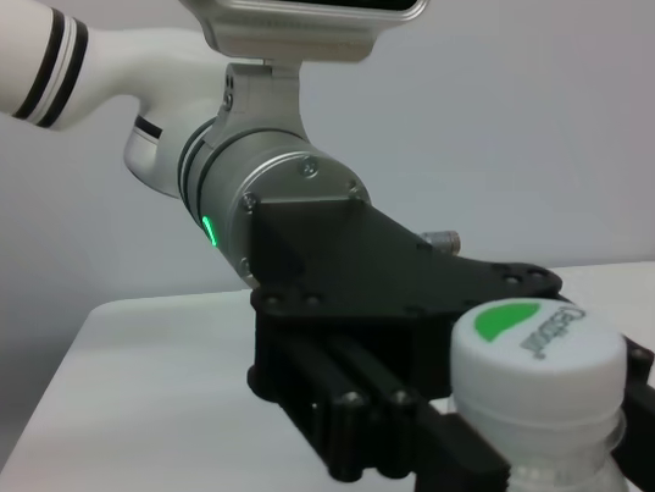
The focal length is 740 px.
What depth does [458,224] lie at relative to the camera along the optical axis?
0.76m

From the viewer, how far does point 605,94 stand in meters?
0.72

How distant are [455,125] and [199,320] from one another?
0.31m

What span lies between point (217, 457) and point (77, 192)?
13.33 inches

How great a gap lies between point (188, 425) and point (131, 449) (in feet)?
0.14

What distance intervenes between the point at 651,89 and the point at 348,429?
68.0cm

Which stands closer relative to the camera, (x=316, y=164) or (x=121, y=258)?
(x=316, y=164)

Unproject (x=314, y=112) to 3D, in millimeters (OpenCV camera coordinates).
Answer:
(-13, -127, 709)

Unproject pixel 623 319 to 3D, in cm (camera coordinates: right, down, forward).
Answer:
(26.5, 6.6, 66.5)

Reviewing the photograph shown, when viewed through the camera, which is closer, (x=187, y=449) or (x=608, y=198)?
(x=187, y=449)

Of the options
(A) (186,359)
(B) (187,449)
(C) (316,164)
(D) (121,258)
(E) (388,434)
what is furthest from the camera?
(D) (121,258)

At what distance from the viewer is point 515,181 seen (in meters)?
0.75

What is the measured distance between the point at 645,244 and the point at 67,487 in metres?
0.61

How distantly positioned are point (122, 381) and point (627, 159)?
52.6cm

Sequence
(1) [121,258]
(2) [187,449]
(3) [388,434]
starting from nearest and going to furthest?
(3) [388,434] < (2) [187,449] < (1) [121,258]

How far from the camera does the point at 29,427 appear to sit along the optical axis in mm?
538

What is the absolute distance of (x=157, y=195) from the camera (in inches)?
28.43

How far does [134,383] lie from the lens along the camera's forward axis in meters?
0.59

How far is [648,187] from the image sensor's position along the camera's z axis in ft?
2.49

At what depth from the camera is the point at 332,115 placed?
27.95 inches

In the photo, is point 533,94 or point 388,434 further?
point 533,94

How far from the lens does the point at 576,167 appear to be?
74.6 cm

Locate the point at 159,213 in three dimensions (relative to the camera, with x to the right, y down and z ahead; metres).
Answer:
(-0.166, -0.032, 0.728)
